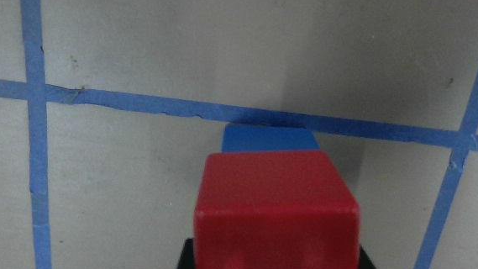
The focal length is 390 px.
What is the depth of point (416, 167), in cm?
22.4
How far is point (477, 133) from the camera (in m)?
0.217
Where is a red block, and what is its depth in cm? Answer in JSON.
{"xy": [277, 212], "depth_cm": 12.0}
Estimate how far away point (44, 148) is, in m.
0.219
